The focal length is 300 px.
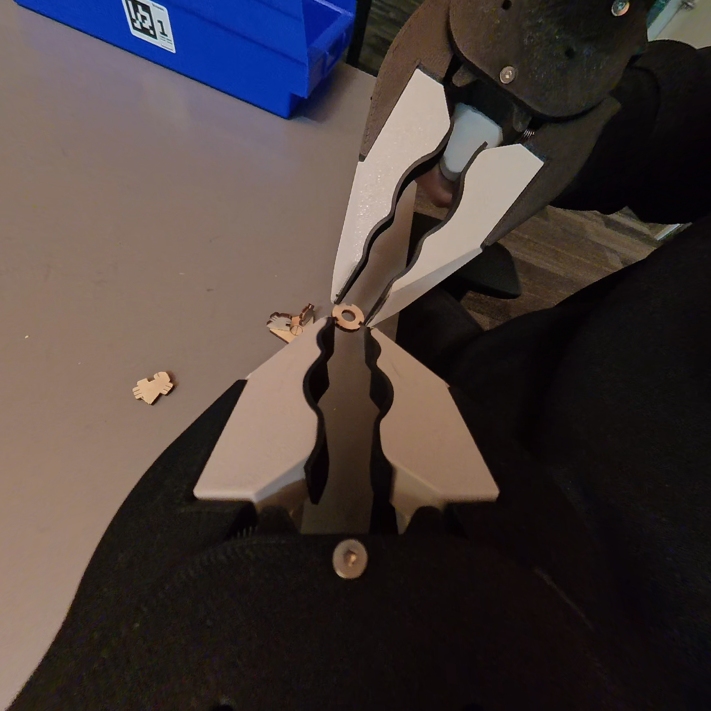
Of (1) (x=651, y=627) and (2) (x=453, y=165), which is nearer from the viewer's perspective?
(1) (x=651, y=627)

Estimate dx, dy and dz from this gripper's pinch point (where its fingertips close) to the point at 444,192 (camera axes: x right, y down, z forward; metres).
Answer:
(0.054, -0.084, 0.028)

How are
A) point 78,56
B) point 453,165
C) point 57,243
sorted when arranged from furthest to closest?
1. point 78,56
2. point 57,243
3. point 453,165

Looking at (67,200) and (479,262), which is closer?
(67,200)

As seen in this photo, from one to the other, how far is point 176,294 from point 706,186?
38.8 cm

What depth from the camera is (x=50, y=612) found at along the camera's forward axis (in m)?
0.108

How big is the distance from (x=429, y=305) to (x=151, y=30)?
1.196 feet

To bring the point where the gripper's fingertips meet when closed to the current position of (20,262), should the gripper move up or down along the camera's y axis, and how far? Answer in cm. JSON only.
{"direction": "up", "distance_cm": 3.7}

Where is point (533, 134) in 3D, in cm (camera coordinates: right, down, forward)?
(7.6, -9.4, 12.7)

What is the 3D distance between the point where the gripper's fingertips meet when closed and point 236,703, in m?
0.130

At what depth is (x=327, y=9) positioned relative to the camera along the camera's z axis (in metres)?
0.363

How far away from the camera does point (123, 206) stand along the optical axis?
0.203 m

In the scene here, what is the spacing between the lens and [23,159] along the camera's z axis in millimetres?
198

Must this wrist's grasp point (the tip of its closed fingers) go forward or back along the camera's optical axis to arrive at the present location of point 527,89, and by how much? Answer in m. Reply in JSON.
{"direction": "back", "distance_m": 0.035}

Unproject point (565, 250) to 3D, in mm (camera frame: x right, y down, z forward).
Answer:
(1264, -633, 1798)

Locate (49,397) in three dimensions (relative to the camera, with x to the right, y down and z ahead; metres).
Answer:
(-0.142, 0.020, 0.139)

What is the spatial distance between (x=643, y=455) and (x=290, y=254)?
0.229 meters

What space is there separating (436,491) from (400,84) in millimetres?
154

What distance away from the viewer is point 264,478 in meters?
0.067

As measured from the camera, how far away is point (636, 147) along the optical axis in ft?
0.683

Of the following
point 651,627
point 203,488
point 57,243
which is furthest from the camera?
point 57,243

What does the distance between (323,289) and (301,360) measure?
121 millimetres

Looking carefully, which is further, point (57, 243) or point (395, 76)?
point (57, 243)

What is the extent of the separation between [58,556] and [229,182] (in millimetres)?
254

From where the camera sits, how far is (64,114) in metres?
0.228

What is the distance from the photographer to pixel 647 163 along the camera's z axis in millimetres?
218

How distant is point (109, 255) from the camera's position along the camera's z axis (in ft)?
0.598
